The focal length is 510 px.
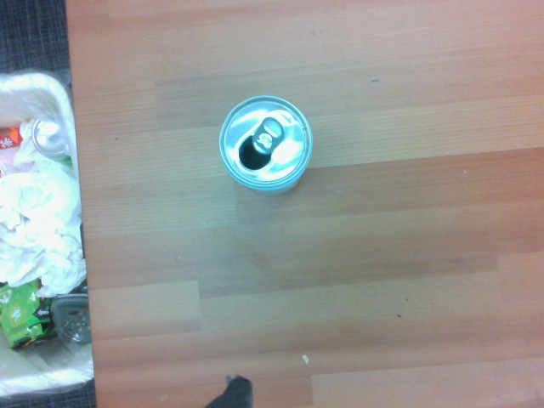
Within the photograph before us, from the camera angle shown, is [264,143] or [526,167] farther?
[526,167]

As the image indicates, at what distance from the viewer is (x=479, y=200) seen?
43.1cm

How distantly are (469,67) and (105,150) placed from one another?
0.313m

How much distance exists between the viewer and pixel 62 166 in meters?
0.605

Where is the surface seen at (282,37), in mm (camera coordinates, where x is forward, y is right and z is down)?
(438, 8, -136)

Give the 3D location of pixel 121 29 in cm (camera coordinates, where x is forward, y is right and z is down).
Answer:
(44.0, -12.9, -14.4)

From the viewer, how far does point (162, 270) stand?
1.420 ft

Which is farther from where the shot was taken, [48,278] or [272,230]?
[48,278]

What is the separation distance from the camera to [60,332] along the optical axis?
601 millimetres

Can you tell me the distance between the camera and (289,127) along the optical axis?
0.293 meters

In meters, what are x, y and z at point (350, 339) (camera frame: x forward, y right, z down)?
(0.428, 0.064, 0.117)

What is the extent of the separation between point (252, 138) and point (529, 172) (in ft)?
0.865

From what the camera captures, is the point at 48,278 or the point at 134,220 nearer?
the point at 134,220

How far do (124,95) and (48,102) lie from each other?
0.460 ft

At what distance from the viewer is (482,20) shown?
0.437 meters

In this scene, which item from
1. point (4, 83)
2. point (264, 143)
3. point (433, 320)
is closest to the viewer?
point (264, 143)

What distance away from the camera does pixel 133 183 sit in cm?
43.6

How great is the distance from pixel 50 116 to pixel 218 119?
0.702ft

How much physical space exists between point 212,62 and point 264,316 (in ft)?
0.717

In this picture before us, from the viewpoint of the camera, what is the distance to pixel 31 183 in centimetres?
63.1

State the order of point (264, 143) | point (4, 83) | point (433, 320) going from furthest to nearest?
point (4, 83) > point (433, 320) > point (264, 143)

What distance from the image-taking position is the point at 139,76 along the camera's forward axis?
17.27 inches
